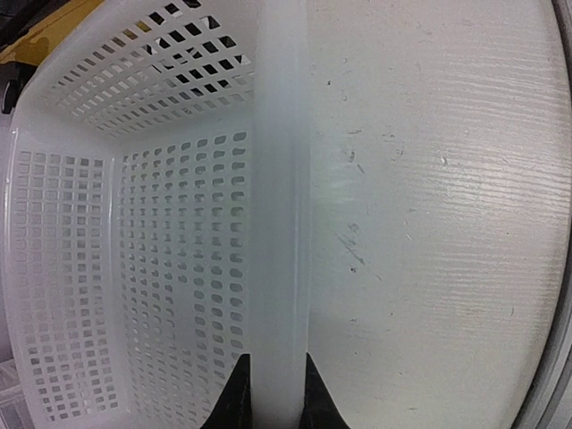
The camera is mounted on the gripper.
### For my depth test, please say which of pixel <499, 128> and pixel <64, 109> is the farther object.
Pixel <64, 109>.

### the camera and pixel <478, 192> more than 4.5 inches apart?
Yes.

### Need to know how much deeper pixel <92, 118> is than pixel <425, 240>. (Unit: inches)
1.5 inches.

### Pixel <89, 282> from pixel <478, 192>, distance in inches?
12.9 inches.

### How far into the scene is pixel <89, 282>, counting from the camera in inches?
9.9 inches.

### From where this photo was taken, how far away is pixel <89, 277> in inches?
10.0 inches.

